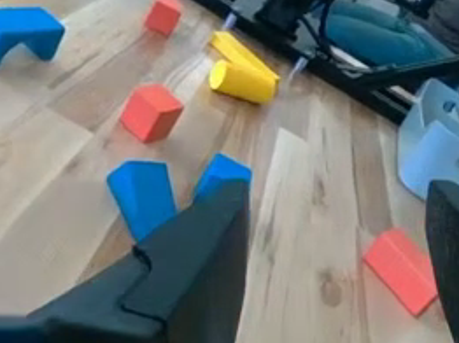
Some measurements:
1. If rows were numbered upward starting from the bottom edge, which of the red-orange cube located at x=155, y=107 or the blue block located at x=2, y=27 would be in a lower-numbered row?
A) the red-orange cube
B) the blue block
A)
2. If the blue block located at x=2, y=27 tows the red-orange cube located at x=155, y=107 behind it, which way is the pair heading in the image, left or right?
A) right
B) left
B)
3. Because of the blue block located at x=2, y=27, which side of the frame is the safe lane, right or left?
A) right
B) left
A)
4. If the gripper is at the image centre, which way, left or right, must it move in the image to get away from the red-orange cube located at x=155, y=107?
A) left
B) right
B)
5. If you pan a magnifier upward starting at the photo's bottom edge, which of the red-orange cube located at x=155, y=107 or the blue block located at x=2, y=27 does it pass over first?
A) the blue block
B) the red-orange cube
B)
